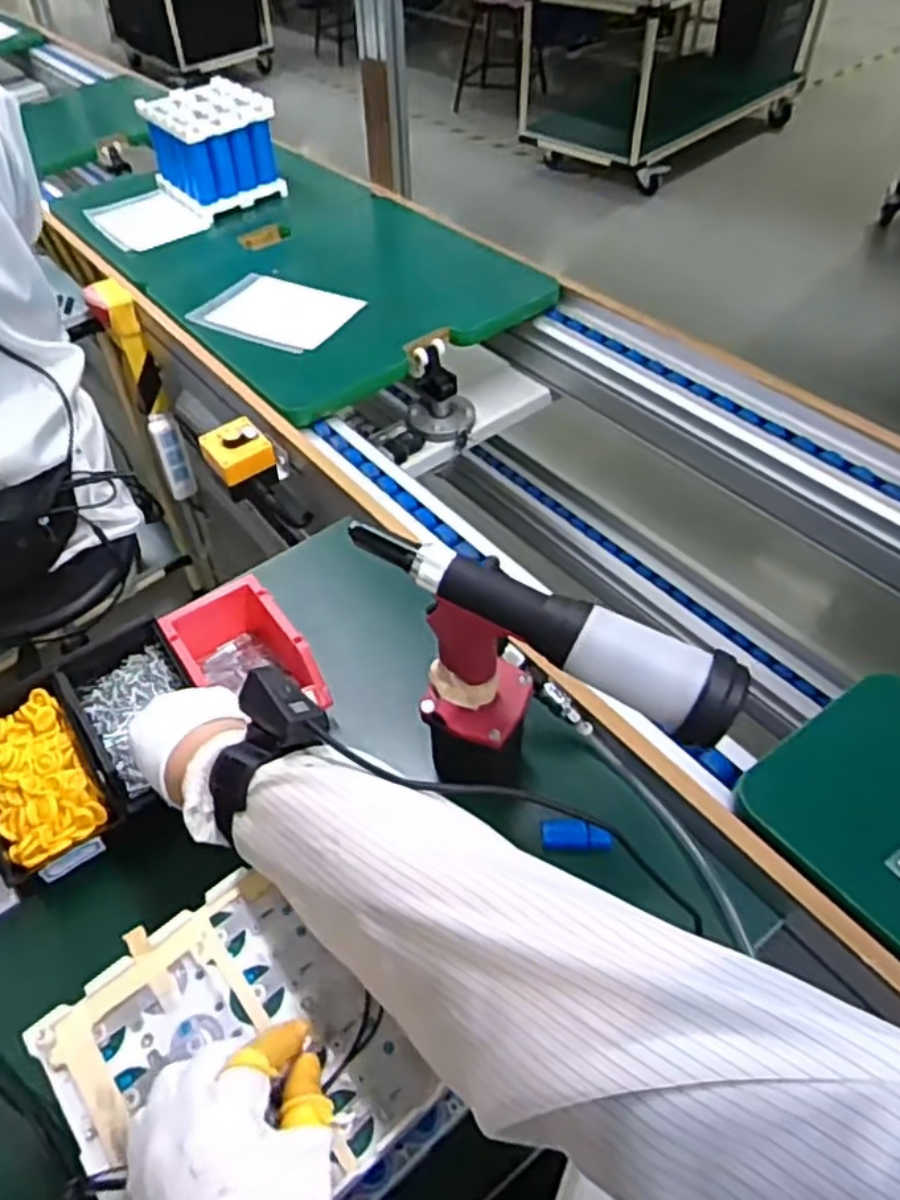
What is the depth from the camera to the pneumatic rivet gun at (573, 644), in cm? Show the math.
Opposite edges: (350, 526), (735, 719)
True size across the line of sight ≈ 33.5 cm
Size in the image = √((735 - 350)² + (719 - 526)²) = 431 px
Focal length ≈ 790 px
Depth = focal length × true size / size in the image = 790 × 33.5 / 431 = 61.4 cm
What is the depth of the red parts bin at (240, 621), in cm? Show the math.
Opposite edges: (253, 576), (320, 705)
True size across the line of sight ≈ 14.4 cm
Size in the image = √((320 - 253)² + (705 - 576)²) = 145 px
Depth = focal length × true size / size in the image = 790 × 14.4 / 145 = 78.5 cm
